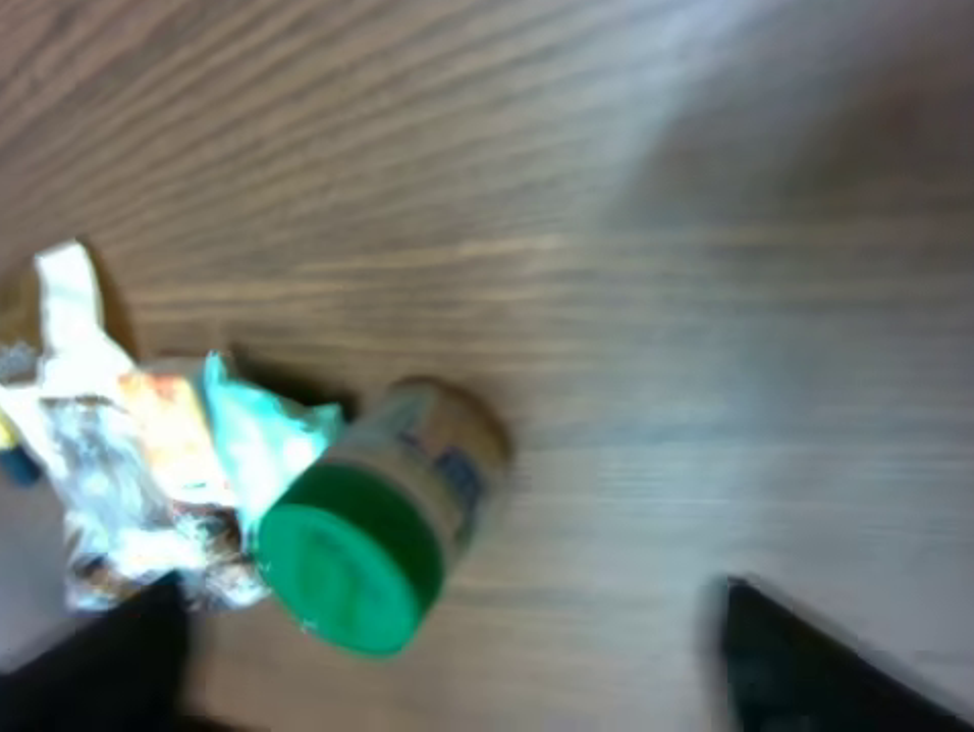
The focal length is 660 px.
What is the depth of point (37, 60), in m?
0.284
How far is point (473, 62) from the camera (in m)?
0.205
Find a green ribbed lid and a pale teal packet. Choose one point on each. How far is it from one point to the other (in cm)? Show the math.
Green ribbed lid: pixel (351, 561), depth ~ 21.1 cm
Pale teal packet: pixel (274, 435), depth ~ 28.3 cm
Gap in the image plane ~ 5.5 cm
Depth gap = 28.3 - 21.1 = 7.2 cm
Distance = sqrt(gap in the image plane**2 + depth gap**2) = sqrt(5.5**2 + 7.2**2) = 9.1 cm
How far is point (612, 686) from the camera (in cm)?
31.0
